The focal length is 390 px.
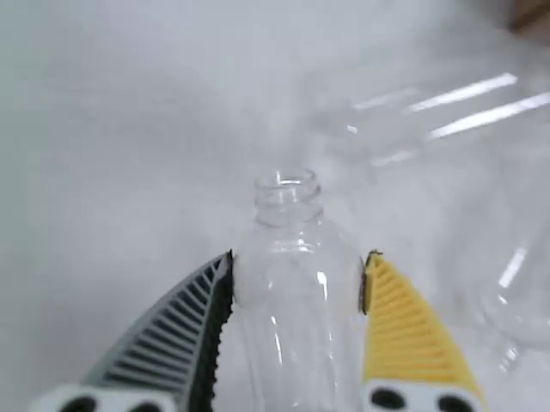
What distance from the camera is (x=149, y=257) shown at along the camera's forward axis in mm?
210

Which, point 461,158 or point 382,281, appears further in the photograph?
point 461,158

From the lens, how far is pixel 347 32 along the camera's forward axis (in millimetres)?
193

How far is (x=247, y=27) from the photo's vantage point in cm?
19.6

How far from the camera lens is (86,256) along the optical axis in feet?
0.697

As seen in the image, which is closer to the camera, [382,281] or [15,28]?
[382,281]

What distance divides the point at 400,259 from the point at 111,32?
19.0 centimetres

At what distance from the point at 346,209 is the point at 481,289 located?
3.14 inches

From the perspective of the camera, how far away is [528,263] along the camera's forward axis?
196 millimetres

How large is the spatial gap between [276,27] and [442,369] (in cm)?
17.2

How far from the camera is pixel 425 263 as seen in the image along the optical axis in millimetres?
199

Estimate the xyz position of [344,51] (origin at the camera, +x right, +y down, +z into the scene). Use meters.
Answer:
(0.034, -0.078, 0.194)

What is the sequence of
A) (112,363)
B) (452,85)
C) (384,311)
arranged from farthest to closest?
(452,85) > (384,311) > (112,363)

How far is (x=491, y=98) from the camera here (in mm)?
191

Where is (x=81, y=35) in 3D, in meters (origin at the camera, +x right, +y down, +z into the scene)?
(-0.101, -0.090, 0.203)

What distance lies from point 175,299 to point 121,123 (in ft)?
0.444

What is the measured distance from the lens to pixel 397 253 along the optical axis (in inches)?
7.87

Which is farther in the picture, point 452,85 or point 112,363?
point 452,85

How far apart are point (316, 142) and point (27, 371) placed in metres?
0.208

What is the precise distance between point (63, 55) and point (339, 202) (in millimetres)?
164

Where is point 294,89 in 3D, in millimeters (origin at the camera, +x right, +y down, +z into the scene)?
(10, -60, 197)

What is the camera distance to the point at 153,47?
20.0cm

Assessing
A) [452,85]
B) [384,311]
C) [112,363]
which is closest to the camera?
[112,363]
